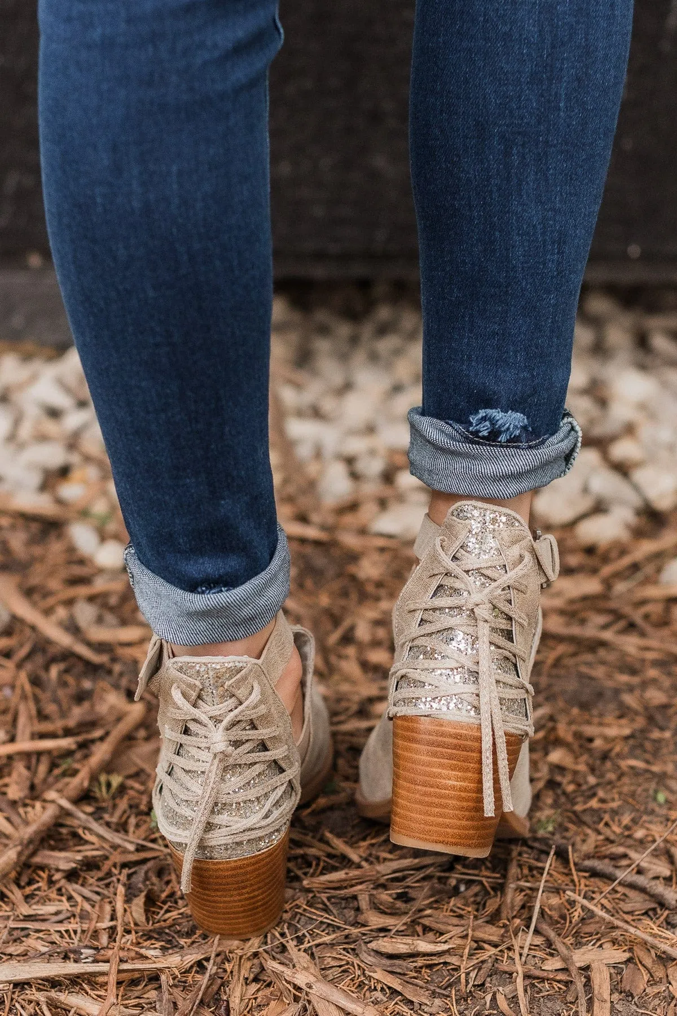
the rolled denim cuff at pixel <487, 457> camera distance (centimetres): 74.5
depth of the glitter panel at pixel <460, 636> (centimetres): 75.5
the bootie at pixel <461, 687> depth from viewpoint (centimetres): 74.1
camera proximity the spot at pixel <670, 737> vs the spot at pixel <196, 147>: spot at pixel <196, 147>
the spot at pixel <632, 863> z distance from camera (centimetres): 83.4
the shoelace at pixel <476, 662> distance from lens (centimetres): 74.7
